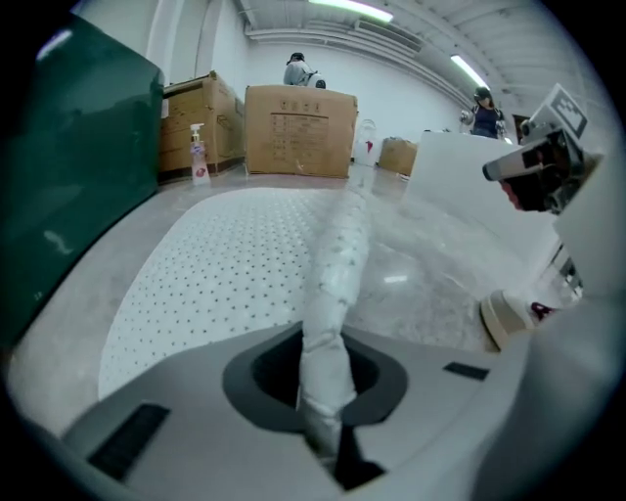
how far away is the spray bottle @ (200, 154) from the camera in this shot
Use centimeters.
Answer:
It's 44 centimeters away.
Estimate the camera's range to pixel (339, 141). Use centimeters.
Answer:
About 64 centimeters from the camera.
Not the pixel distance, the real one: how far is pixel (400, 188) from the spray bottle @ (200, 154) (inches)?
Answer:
Estimated: 42 inches.
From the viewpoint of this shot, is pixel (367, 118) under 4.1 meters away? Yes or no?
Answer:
Yes.
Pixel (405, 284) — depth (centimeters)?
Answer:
Roughly 19 centimeters from the viewpoint.
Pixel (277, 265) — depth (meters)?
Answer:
About 0.19 meters.
